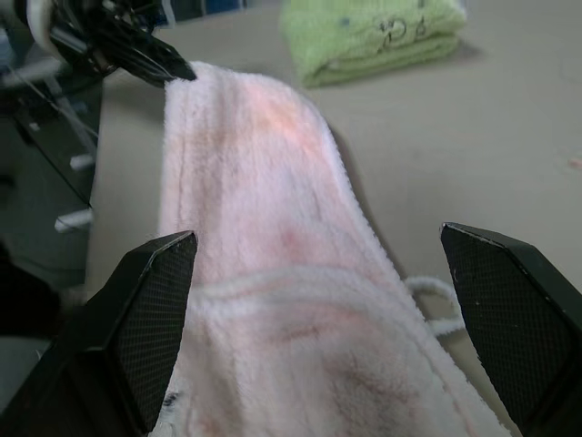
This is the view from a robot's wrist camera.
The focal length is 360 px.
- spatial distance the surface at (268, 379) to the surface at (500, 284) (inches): 4
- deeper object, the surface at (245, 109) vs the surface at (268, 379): surface at (245, 109)
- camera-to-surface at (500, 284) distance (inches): 3
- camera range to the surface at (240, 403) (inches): 5
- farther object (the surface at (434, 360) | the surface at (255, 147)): surface at (255, 147)
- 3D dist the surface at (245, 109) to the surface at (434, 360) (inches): 8
